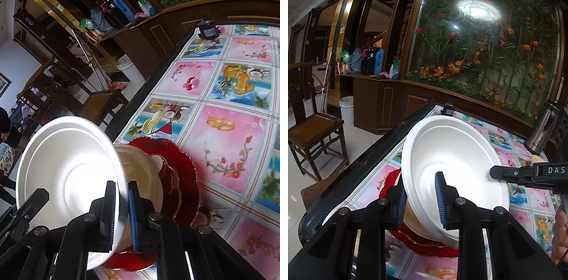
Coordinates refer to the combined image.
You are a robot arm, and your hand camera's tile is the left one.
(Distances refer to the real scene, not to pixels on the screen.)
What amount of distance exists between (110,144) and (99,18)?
179.4cm

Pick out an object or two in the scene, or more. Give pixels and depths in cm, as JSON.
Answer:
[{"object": "table", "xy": [232, 131], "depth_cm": 23.0}, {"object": "beige bowl", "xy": [141, 171], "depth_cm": 17.2}, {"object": "red plate", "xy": [182, 173], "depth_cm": 20.4}]

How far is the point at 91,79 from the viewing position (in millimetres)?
3125

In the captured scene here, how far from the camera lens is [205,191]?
205 millimetres

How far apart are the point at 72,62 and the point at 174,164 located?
148.78 inches

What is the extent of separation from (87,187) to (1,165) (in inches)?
186.66

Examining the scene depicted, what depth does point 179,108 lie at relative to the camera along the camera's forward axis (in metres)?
0.32

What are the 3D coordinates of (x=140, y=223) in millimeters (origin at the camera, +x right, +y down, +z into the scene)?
(1, 42, 74)

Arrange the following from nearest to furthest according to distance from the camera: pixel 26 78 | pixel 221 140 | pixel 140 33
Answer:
pixel 221 140 < pixel 140 33 < pixel 26 78

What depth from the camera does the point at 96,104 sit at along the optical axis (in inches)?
46.47

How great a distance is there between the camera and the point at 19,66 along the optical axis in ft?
10.90

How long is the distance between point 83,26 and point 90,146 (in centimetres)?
202.2

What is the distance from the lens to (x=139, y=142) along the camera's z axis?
0.27m

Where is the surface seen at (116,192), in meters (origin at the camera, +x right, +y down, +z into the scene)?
(-0.016, 0.037, 0.109)

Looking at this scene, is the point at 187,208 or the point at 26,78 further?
the point at 26,78

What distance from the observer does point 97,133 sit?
127mm

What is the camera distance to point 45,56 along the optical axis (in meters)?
3.59
